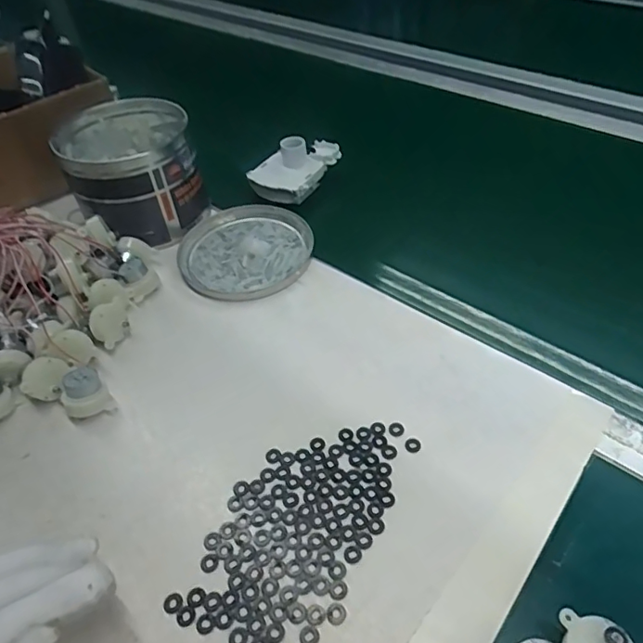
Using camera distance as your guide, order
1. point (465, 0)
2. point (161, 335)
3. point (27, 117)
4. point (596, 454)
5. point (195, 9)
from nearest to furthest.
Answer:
point (596, 454) → point (161, 335) → point (27, 117) → point (195, 9) → point (465, 0)

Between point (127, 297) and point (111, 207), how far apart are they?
91 mm

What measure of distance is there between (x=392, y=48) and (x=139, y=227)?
59.9 centimetres

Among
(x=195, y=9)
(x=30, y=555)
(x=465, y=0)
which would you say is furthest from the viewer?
(x=465, y=0)

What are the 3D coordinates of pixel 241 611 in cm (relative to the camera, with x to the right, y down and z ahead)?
(-4.5, 16.5, 30.0)

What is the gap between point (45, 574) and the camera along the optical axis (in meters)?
0.27

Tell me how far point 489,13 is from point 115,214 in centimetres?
115.9

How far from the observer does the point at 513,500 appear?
332 mm

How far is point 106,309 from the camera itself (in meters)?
0.43

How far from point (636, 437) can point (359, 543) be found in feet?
0.66

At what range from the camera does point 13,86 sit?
2.061 feet

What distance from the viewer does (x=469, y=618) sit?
0.949ft

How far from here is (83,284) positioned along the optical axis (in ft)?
1.46

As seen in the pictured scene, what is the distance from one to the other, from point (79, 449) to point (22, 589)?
5.01 inches

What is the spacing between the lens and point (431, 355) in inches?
16.27

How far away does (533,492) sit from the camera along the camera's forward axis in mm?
335

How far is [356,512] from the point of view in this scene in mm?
333

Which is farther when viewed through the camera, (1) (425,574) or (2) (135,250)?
(2) (135,250)

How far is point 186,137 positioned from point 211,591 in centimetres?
38.0

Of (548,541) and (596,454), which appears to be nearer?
(548,541)

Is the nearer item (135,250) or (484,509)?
(484,509)

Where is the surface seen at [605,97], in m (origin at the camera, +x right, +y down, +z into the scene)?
(0.391, -0.308, 0.711)

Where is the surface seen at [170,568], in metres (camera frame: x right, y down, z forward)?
(-0.090, 0.147, 0.316)
